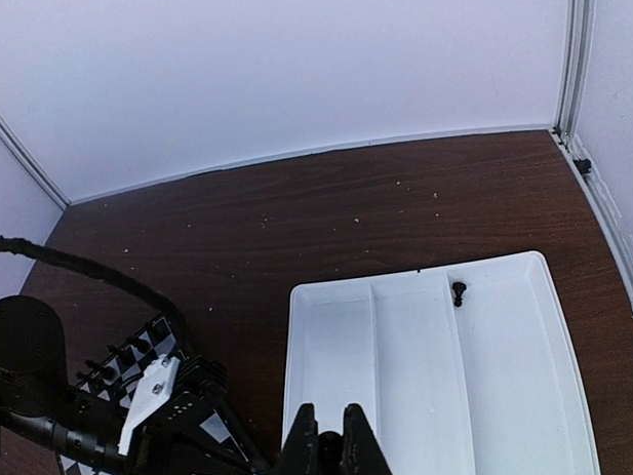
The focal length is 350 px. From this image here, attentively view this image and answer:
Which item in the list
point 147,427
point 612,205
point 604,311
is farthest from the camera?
point 612,205

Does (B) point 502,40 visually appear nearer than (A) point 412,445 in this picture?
No

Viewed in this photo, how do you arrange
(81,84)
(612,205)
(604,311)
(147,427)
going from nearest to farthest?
(147,427) < (604,311) < (612,205) < (81,84)

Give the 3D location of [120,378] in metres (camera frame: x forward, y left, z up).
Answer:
(0.380, 0.256, -0.183)

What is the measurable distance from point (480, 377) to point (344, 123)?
43.8 centimetres

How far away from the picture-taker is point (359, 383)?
32.3cm

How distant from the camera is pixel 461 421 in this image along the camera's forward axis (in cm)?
27.0

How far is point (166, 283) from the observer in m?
0.486

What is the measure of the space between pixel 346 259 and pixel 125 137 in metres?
0.525

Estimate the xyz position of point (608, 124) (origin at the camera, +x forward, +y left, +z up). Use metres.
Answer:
(0.362, -0.424, 0.163)

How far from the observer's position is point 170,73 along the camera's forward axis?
513 millimetres

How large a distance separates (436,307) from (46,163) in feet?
3.043

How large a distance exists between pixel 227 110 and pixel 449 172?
1.250 feet

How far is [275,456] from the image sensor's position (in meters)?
0.298

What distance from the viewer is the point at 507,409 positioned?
262 mm

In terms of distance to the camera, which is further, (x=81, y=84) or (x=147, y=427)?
(x=81, y=84)

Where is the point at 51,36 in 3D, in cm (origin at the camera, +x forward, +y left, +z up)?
(44.2, 49.7, 37.2)

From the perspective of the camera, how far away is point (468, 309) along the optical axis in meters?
0.337

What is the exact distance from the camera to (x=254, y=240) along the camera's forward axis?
49.0 centimetres

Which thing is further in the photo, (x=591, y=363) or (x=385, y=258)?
(x=385, y=258)

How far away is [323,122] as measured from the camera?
22.32 inches

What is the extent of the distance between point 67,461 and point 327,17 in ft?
2.328

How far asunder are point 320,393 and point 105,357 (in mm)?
331
